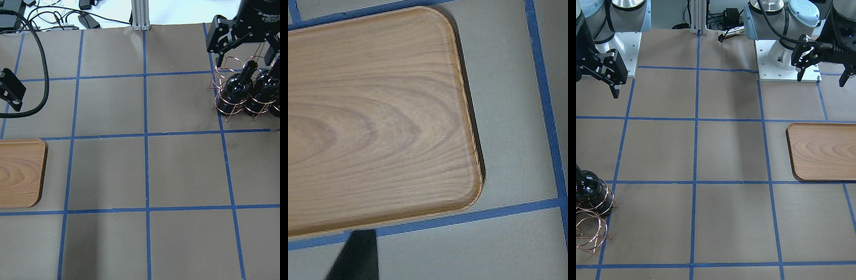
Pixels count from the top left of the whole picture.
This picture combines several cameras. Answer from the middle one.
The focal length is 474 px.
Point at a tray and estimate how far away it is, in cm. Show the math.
Location: (331, 120)
Edge pixels: (309, 28), (347, 228)
Size in the image = sqrt((347 - 309)**2 + (228 - 28)**2) = 204 px
Actual size ~ 22.5 cm
Depth = focal length * actual size / size in the image = 474 * 22.5 / 204 = 52.3 cm
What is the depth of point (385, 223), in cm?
52.8
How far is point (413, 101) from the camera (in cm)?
50.7
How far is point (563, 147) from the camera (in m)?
0.510
